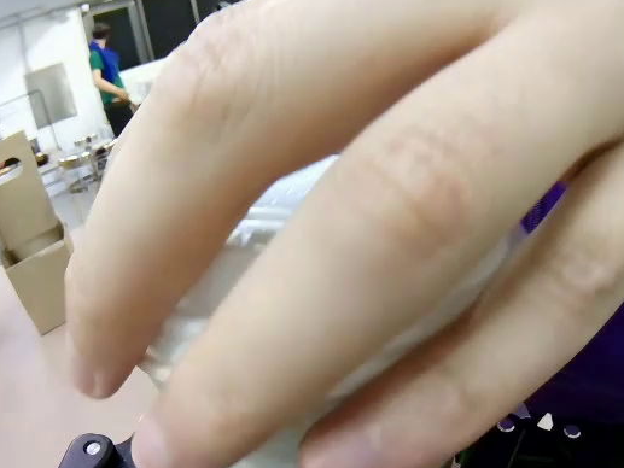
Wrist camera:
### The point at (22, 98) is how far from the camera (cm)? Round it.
Looking through the camera, the point at (22, 98) is about 492 cm away.

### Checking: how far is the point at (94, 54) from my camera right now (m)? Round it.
The depth of the point at (94, 54) is 3.67 m.

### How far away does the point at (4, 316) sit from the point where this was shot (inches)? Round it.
The z-distance from the camera to the point at (4, 316) is 20 in.

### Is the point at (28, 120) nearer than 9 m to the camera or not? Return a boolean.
true

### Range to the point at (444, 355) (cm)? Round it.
Relative to the camera, the point at (444, 355) sits at a depth of 6 cm.

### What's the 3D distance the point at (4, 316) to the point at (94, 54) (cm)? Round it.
The segment joining the point at (4, 316) and the point at (94, 54) has a length of 404 cm.

